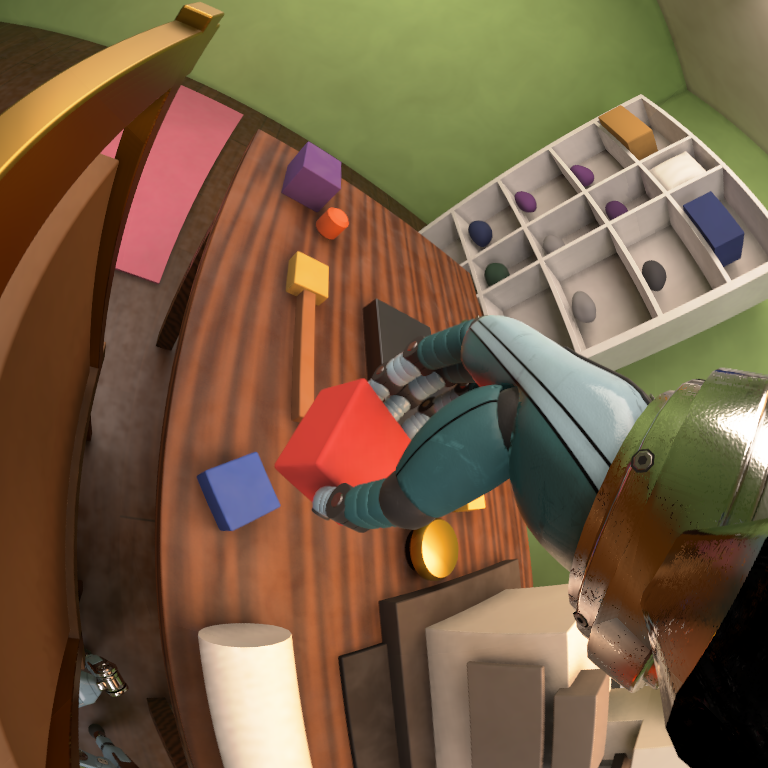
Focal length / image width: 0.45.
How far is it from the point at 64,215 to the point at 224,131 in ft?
6.57

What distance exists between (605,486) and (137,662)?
1.09 metres

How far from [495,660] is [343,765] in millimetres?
200

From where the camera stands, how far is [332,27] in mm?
1255

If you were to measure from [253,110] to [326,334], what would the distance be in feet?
7.68

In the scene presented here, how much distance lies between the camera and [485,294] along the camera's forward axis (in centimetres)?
174.5

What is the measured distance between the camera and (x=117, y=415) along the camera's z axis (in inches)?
30.09

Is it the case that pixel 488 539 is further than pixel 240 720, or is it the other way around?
pixel 488 539

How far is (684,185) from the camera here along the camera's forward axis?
38.21 inches

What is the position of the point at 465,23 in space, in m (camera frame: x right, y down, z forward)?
(0.499, -2.208, 1.241)

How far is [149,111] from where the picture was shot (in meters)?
0.12

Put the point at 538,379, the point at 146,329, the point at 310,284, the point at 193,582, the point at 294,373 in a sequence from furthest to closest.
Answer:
the point at 146,329
the point at 310,284
the point at 294,373
the point at 193,582
the point at 538,379

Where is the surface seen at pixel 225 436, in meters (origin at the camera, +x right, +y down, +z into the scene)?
(-0.139, 0.046, 0.280)

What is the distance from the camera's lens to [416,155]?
7.286ft

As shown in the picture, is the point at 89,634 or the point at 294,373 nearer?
the point at 294,373

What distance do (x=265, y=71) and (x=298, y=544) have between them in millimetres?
2531

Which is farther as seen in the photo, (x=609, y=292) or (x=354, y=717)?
(x=609, y=292)

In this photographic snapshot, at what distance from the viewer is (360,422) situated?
0.481ft

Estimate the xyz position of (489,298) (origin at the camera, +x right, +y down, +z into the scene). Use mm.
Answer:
(573, -464, 1778)

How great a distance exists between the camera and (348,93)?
171.3cm

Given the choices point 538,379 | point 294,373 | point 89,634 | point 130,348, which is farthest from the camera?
point 130,348

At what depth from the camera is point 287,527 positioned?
289 mm

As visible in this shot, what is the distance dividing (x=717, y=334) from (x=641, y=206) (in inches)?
32.01
